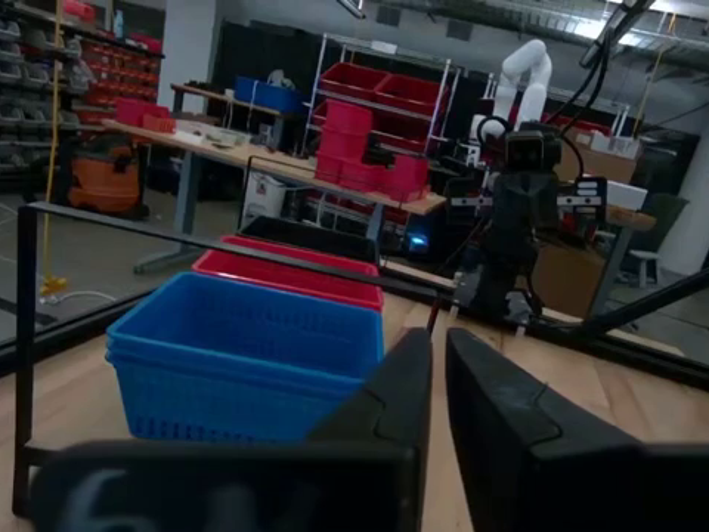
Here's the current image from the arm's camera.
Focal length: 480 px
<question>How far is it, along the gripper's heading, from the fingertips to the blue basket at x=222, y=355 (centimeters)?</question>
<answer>Around 12.1 cm to go.</answer>
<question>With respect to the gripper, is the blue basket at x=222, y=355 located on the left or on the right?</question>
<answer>My answer: left.</answer>
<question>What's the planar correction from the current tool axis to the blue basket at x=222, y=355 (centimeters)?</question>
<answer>You'd move 10.3 cm left and 7.1 cm down.</answer>
